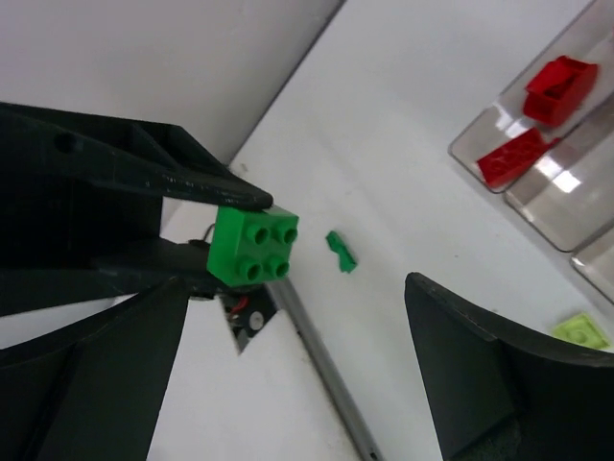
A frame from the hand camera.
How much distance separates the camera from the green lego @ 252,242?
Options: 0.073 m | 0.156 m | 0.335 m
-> 0.156 m
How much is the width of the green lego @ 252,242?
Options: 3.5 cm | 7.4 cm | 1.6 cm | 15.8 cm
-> 3.5 cm
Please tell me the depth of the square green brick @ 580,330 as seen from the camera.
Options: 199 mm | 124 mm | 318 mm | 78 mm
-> 318 mm
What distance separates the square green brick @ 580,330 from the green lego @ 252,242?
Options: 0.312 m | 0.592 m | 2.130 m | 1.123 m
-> 0.312 m
